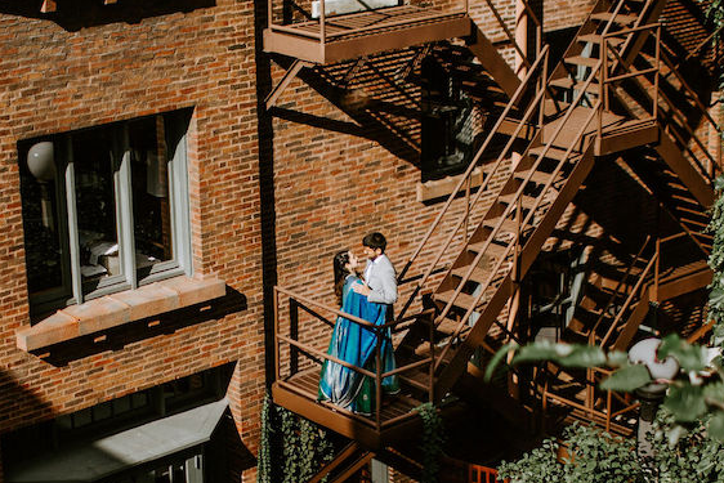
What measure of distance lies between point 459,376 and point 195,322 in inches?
127

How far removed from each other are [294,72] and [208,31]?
1117 mm

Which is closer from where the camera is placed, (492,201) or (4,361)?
(4,361)

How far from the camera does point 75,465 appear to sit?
14379mm

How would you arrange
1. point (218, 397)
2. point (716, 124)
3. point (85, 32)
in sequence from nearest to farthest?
point (85, 32)
point (218, 397)
point (716, 124)

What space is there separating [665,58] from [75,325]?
9.65 metres

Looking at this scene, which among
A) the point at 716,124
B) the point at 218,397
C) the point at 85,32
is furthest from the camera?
the point at 716,124

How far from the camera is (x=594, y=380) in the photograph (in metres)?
19.6

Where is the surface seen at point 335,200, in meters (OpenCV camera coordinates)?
(-0.32, -0.48, 16.32)

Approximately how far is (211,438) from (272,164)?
319 centimetres

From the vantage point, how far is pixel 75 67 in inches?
530

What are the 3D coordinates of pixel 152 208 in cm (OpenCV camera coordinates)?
(-228, -37, 1494)

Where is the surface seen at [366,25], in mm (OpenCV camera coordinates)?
(39, -2381, 15469)

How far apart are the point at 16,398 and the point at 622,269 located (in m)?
9.42

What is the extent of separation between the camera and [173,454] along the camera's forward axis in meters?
15.0

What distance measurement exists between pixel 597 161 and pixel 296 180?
4.82 metres

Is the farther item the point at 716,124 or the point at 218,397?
the point at 716,124

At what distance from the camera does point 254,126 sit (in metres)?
15.1

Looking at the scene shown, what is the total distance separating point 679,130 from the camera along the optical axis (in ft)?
64.6

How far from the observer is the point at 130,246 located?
1461 cm

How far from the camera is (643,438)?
62.7ft

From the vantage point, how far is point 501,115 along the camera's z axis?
17.2 metres
